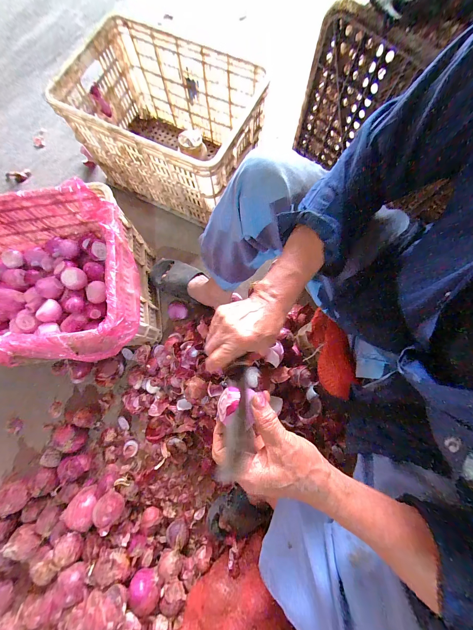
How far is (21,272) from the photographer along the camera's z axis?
0.684m

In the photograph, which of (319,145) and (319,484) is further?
(319,145)

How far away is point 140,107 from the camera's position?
2.880ft

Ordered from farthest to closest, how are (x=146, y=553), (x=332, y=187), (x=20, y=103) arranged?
1. (x=20, y=103)
2. (x=146, y=553)
3. (x=332, y=187)

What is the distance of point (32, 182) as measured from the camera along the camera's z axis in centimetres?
94.8

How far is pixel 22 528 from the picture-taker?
62.2 centimetres

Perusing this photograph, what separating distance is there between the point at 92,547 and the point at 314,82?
119.9cm

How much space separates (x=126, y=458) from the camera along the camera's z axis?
68.4 centimetres

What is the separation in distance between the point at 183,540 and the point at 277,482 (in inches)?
23.23

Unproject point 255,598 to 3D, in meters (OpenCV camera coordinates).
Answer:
(0.043, 0.627, 0.518)

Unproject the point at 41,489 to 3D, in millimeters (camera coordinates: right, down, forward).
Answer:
(-536, 482, 645)

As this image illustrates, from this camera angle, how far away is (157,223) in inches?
34.06

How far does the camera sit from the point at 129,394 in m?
0.720

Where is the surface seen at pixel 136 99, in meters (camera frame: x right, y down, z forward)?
(-0.367, -0.789, 0.858)

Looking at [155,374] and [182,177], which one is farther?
[155,374]

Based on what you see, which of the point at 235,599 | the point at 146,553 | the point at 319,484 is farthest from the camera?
the point at 146,553

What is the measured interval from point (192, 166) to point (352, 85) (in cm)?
34.7

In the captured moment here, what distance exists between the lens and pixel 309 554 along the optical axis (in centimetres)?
36.6

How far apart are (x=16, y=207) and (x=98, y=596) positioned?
919mm

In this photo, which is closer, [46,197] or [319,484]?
[319,484]

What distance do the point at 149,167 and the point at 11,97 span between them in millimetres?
1003

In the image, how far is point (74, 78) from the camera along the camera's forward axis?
680 millimetres

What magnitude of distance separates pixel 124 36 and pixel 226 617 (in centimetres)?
151.0
